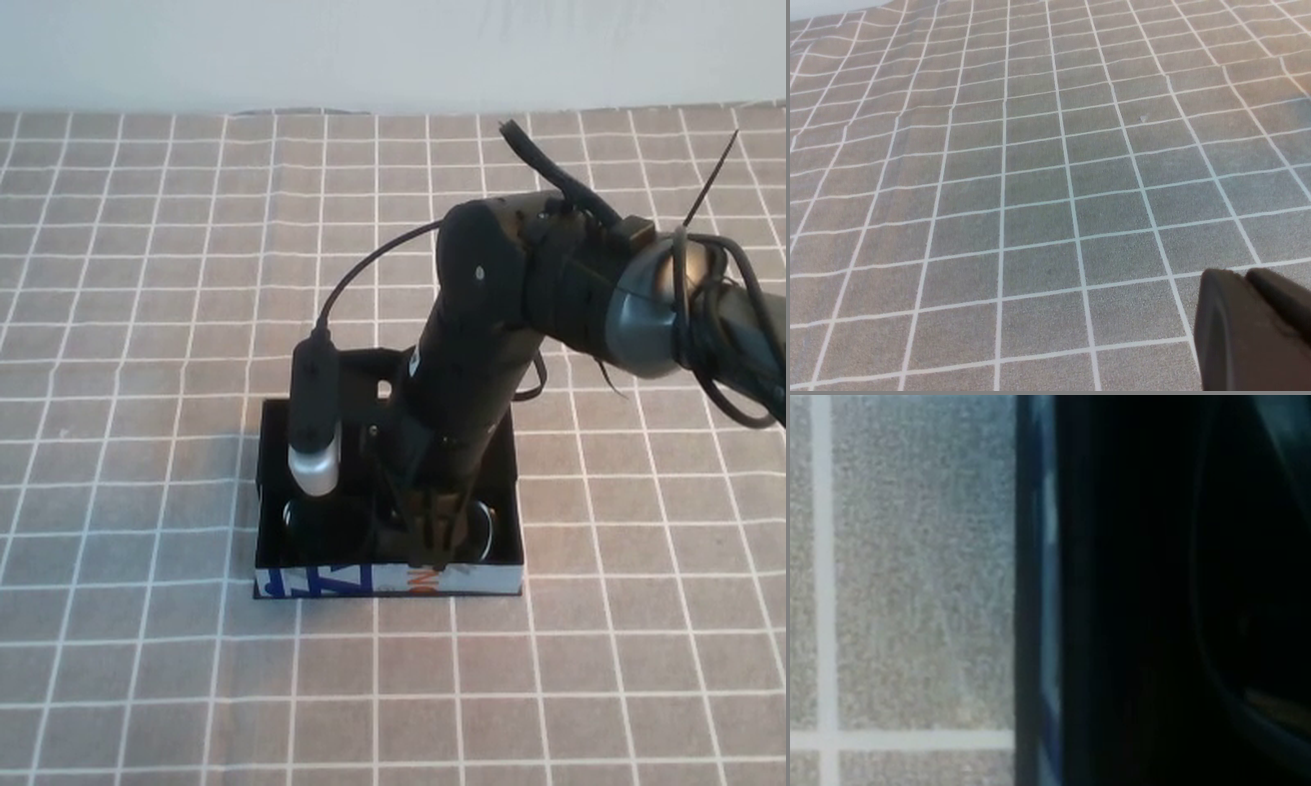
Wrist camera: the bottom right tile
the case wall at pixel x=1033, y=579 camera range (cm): 13.5
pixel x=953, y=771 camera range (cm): 13.6
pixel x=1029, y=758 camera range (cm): 13.7
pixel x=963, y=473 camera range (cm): 13.4
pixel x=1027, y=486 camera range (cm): 13.5
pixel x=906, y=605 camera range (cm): 13.5
